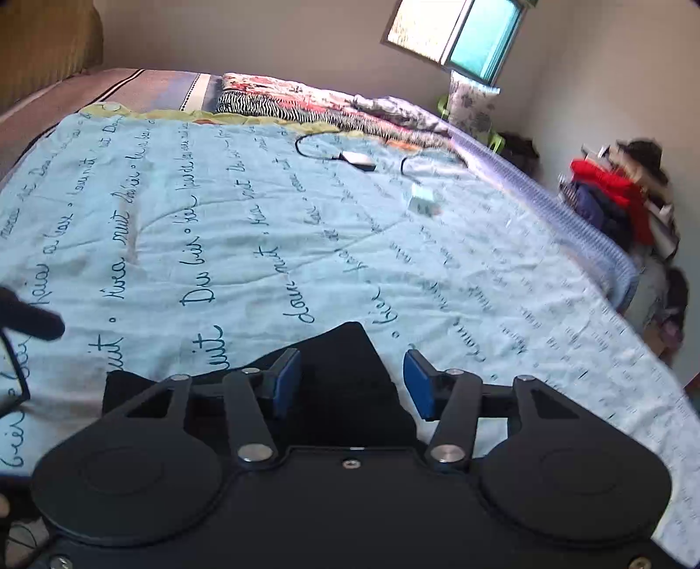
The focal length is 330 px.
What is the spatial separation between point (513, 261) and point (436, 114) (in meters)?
2.08

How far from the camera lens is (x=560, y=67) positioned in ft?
6.58

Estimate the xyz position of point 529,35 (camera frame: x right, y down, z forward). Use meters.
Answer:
(1.520, -2.145, 1.881)

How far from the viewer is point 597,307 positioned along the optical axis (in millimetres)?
457

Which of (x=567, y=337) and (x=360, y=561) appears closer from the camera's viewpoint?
(x=360, y=561)

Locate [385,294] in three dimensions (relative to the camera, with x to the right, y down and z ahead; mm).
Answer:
(28, 10, 284)

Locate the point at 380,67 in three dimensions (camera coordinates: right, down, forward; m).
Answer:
(0.182, -1.427, 1.806)

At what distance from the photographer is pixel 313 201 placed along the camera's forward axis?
0.38 meters

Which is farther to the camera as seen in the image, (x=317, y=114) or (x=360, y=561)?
(x=317, y=114)

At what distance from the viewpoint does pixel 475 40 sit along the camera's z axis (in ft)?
6.18

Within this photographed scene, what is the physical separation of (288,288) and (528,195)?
118.5 centimetres

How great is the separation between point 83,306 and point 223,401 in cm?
17.3

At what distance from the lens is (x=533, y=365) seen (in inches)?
10.88

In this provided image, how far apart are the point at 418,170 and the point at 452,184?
3.25 inches

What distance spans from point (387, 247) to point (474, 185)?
1.572 ft

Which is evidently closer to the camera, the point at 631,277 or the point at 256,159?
the point at 256,159

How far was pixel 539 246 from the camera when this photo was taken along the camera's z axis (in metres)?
0.57

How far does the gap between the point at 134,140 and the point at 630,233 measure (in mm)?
2159

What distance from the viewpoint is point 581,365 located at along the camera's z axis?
1.004 feet

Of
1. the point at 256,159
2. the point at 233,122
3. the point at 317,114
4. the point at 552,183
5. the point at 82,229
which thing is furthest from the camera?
the point at 552,183

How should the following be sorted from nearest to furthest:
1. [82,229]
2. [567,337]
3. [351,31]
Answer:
1. [82,229]
2. [567,337]
3. [351,31]

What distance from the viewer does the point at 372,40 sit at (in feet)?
5.45

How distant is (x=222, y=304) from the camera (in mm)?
217
